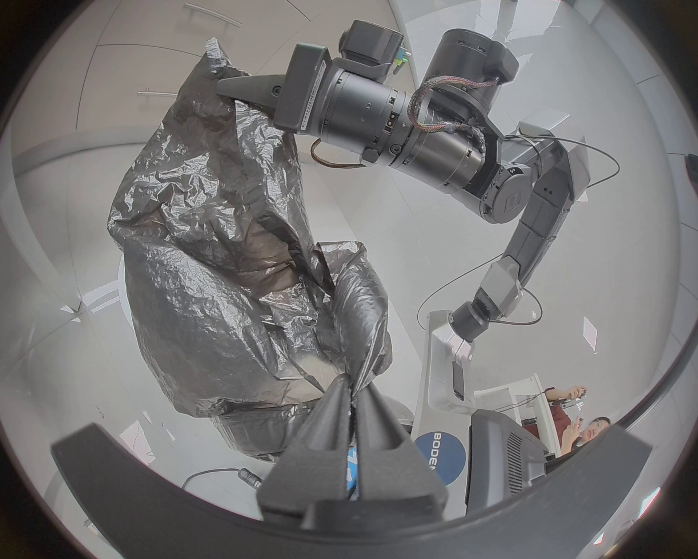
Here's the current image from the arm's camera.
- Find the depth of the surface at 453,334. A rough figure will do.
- Around 39 centimeters
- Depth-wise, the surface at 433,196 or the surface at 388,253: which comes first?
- The surface at 433,196
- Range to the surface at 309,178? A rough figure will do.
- Around 106 centimeters
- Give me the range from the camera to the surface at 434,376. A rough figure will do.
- Around 30 centimeters
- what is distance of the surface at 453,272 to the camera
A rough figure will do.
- Around 105 centimeters
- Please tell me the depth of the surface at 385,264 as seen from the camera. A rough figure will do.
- Around 123 centimeters
